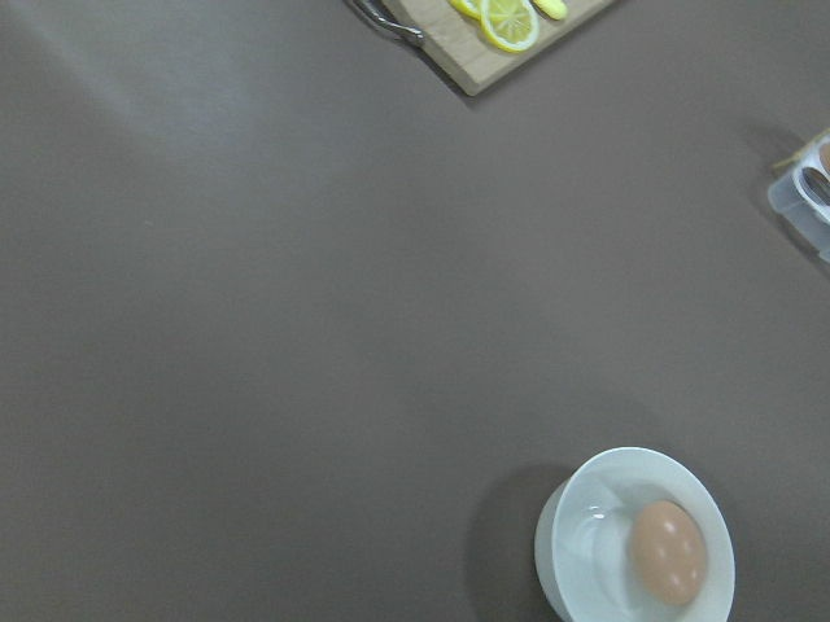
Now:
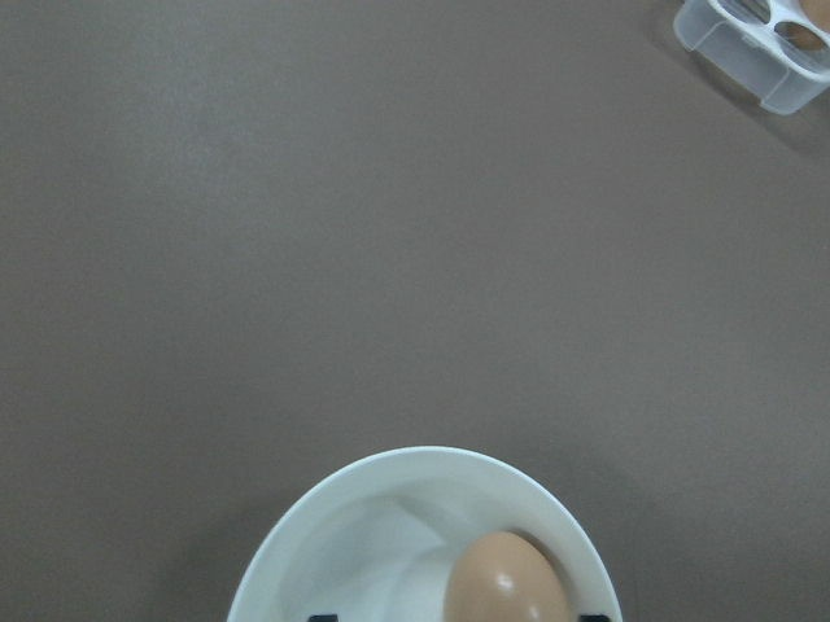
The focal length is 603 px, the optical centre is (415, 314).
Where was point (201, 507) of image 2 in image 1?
[497, 466]
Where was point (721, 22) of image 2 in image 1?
[803, 201]
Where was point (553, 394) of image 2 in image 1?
[682, 431]
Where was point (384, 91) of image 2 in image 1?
[589, 224]
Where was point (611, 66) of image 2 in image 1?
[725, 219]
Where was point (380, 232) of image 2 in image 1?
[587, 317]
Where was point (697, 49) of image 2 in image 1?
[782, 213]
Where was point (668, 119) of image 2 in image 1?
[759, 260]
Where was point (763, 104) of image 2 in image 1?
[820, 255]
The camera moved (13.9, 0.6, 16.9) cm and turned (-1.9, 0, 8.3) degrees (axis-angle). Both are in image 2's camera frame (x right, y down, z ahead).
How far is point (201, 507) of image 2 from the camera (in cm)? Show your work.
Same point in image 1: (497, 466)
Lens distortion: small
Without the rotation = (497, 466) rotated by (1.9, 0, -8.3) degrees = (516, 432)
Shift in x = 516 − 201 = 315 px
Pixels from centre = 516 − 415 = 101 px
Depth = (focal length × move right − pixels from centre × move ahead) ÷ shift = (603 × 13.9 − 101 × 16.9) ÷ 315 = (8381.7 − 1706.9) ÷ 315 = 6674.8 ÷ 315 = 21.2 cm
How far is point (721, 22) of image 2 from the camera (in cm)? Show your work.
Same point in image 1: (803, 201)
Lens distortion: small
Without the rotation = (803, 201) rotated by (1.9, 0, -8.3) degrees = (784, 125)
Shift in y = 125 − 22 = 103 px
Pixels from centre = 125 − 314 = -189 px
Depth = (focal length × move down − pixels from centre × move ahead) ÷ shift = (603 × 0.6 − (-189) × 16.9) ÷ 103 = (361.8 − (-3194.1)) ÷ 103 = 3555.9 ÷ 103 = 34.5 cm
